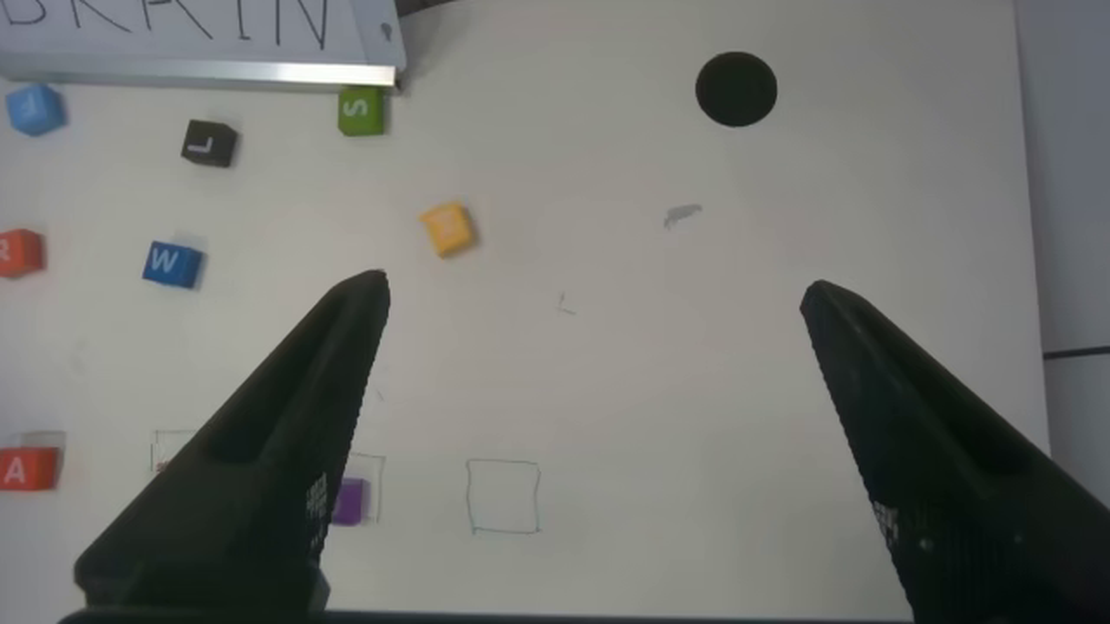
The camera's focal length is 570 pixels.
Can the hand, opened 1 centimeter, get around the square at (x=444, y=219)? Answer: No.
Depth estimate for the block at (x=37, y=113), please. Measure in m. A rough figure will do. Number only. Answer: 0.43
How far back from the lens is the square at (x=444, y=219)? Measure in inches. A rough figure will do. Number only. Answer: 16
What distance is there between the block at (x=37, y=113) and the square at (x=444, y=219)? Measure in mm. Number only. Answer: 332
